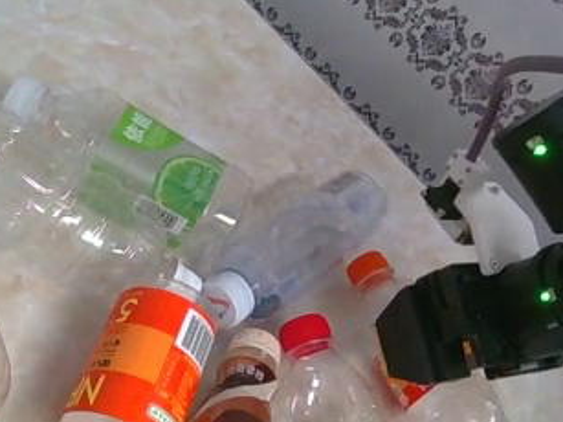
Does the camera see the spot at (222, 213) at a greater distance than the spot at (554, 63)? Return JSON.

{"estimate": true}

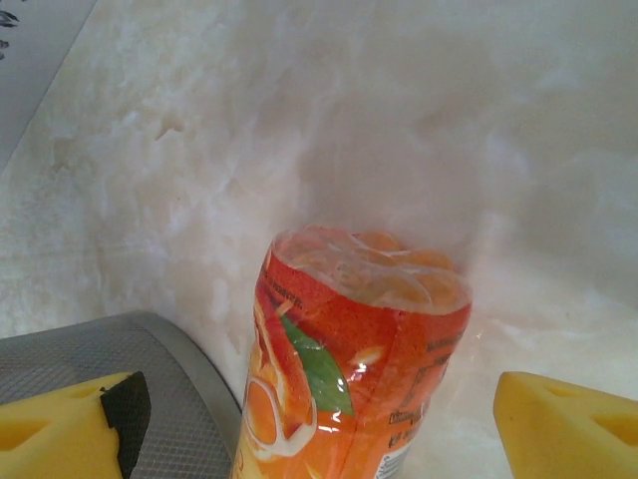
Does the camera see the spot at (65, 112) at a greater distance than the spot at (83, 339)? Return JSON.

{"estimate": true}

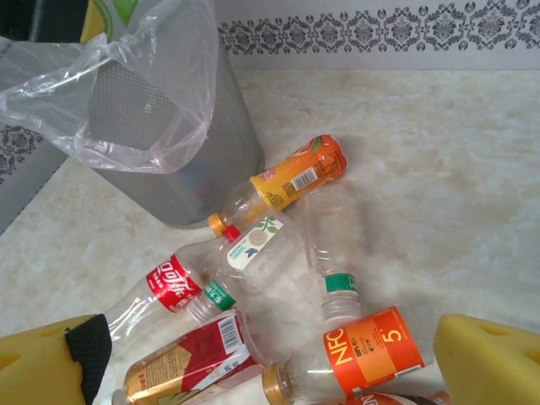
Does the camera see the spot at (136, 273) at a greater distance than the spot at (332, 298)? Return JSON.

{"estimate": true}

